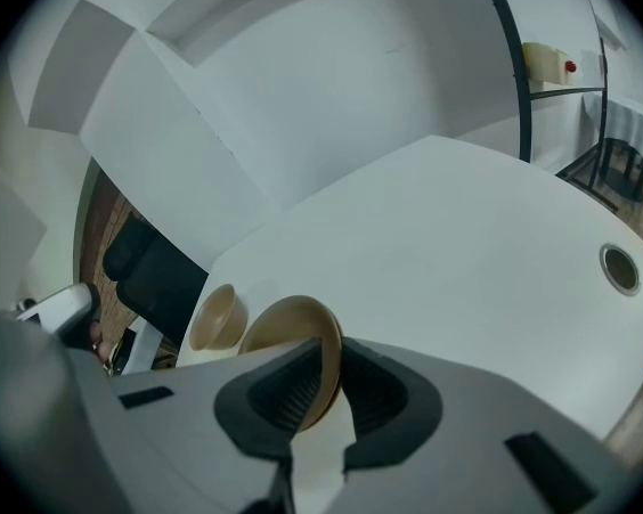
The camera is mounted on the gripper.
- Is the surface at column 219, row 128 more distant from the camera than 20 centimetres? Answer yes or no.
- yes
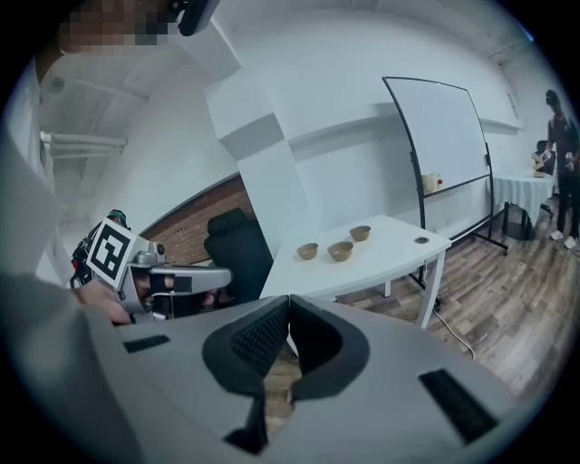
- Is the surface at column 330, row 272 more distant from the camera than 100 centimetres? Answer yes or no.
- no
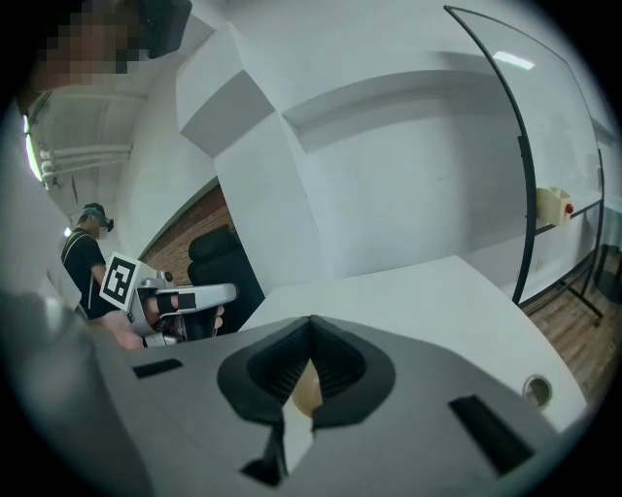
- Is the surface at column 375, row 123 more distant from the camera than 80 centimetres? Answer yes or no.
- no
